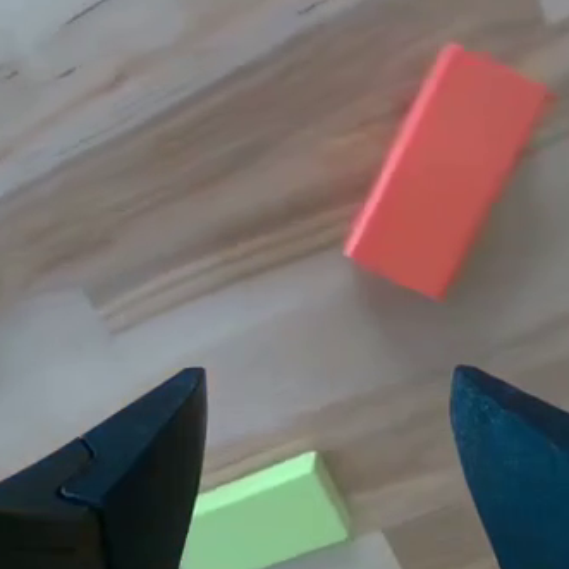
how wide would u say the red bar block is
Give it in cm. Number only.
3.0
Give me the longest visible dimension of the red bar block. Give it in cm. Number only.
6.1
